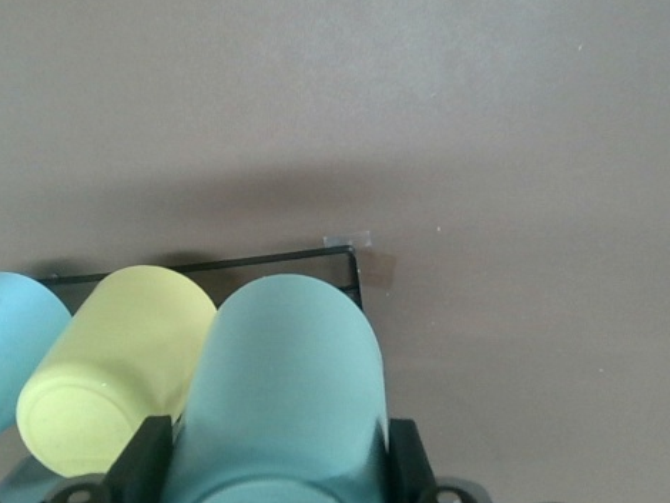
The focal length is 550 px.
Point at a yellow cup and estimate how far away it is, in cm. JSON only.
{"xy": [121, 364], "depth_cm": 21.5}
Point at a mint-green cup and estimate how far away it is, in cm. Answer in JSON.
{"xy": [274, 498], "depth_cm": 12.6}
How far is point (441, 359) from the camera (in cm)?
37.5
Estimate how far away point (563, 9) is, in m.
0.319
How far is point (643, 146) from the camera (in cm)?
33.7
